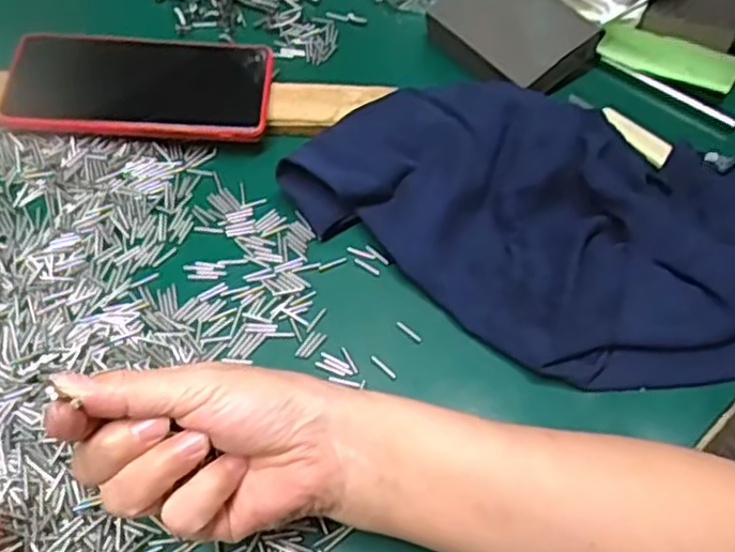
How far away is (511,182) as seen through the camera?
0.44 metres

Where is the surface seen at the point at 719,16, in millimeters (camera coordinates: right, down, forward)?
(262, -191, 554)

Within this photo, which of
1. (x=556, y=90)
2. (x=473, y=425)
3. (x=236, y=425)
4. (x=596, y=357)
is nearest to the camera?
(x=236, y=425)

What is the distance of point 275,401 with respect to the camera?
0.28 m

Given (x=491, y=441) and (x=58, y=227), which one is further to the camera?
(x=58, y=227)

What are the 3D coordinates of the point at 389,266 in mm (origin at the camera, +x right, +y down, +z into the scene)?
(13, -4, 425)

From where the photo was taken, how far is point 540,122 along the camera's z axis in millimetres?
458

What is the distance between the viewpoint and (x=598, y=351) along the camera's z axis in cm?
38.7

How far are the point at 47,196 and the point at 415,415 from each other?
10.94 inches

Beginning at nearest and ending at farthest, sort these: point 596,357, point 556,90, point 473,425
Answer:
point 473,425 → point 596,357 → point 556,90

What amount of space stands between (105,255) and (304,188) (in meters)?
0.12

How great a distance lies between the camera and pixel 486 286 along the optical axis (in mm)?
414

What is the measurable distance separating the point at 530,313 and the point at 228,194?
0.20 metres

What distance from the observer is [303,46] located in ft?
1.72

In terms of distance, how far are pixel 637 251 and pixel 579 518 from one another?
0.17 m

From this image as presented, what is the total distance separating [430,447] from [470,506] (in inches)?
1.16

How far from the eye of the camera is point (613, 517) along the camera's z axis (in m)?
0.29

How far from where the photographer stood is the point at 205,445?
0.920ft

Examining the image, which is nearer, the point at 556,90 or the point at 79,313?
the point at 79,313

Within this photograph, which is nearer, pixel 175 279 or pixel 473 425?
pixel 473 425

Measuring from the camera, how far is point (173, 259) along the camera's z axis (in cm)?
42.3

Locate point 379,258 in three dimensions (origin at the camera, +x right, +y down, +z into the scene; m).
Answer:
(0.007, -0.010, 0.428)

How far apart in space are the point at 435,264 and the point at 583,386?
108 millimetres
